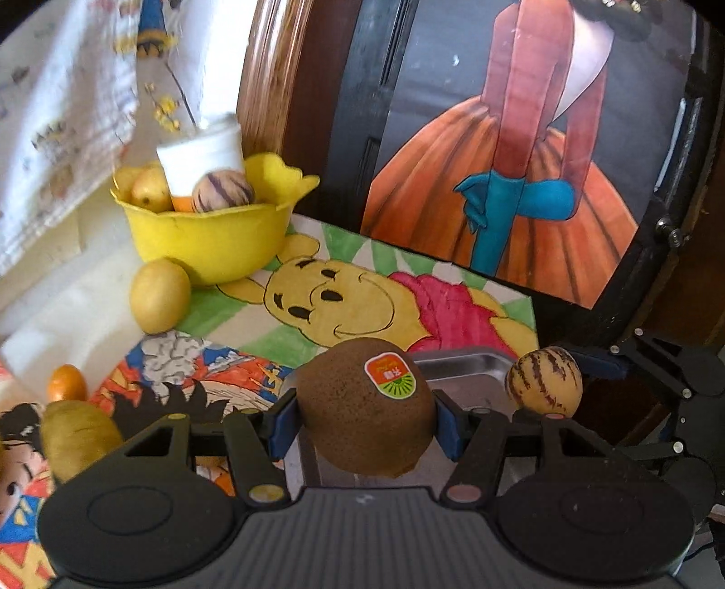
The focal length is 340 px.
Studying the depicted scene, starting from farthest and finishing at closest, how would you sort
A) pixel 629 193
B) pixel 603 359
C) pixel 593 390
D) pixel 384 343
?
pixel 593 390 > pixel 629 193 > pixel 603 359 > pixel 384 343

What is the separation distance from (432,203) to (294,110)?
0.336m

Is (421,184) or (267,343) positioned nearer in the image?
(267,343)

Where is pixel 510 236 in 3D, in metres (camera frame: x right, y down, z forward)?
(0.298, -0.160, 0.632)

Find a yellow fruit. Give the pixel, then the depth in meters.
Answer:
(160, 296), 0.230 meters

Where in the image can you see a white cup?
(202, 159)

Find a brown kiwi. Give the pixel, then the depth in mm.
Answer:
(363, 408), 113 mm

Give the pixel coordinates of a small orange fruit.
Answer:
[67,383]

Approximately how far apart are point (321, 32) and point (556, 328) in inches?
31.65

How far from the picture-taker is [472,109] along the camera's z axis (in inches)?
19.83

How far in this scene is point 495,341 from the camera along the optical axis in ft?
1.148

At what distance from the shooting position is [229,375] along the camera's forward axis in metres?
0.237

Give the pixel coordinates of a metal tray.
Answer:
(458, 360)

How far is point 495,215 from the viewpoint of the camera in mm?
614

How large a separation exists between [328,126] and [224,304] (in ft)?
1.366

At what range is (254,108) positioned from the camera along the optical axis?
364 mm

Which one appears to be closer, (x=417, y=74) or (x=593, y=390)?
(x=417, y=74)

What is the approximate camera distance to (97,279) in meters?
0.275

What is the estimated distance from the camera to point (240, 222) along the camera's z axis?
0.250m

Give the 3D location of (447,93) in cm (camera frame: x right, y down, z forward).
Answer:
(14.7, -39.6, 49.4)

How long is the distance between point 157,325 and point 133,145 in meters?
0.212

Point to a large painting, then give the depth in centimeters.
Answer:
(521, 181), 56.4 centimeters

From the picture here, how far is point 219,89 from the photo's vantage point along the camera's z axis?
0.352 m
